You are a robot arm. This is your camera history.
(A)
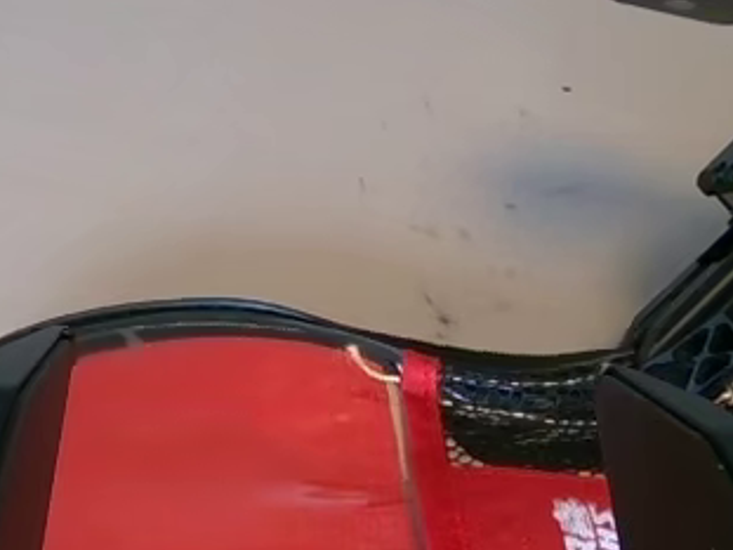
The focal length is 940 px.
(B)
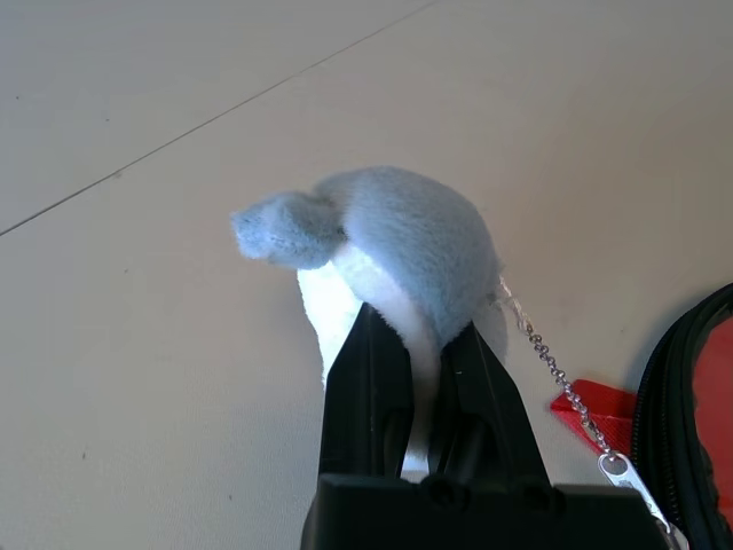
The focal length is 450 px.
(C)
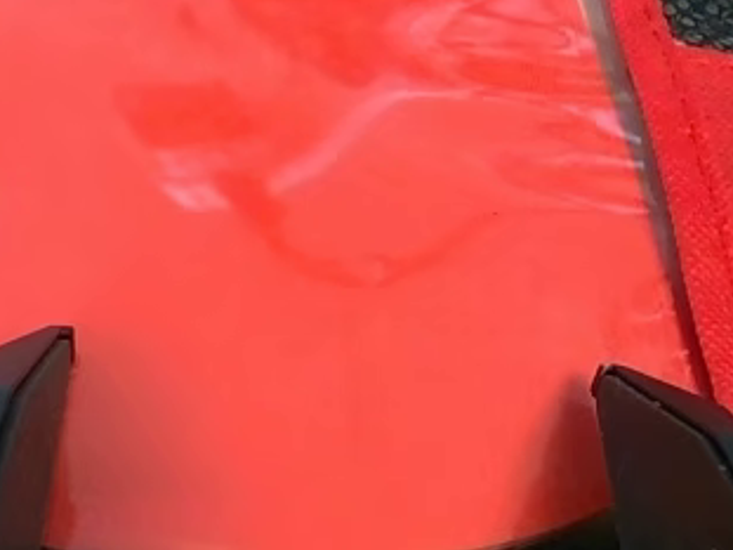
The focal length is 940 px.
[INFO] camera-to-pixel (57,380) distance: 119mm
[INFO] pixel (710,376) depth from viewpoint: 145mm
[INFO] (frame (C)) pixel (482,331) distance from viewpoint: 144mm
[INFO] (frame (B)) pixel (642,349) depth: 195mm
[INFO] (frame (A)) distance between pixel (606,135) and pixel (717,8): 115mm
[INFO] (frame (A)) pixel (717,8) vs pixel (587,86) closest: Pixel (717,8)
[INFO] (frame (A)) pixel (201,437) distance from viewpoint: 255mm
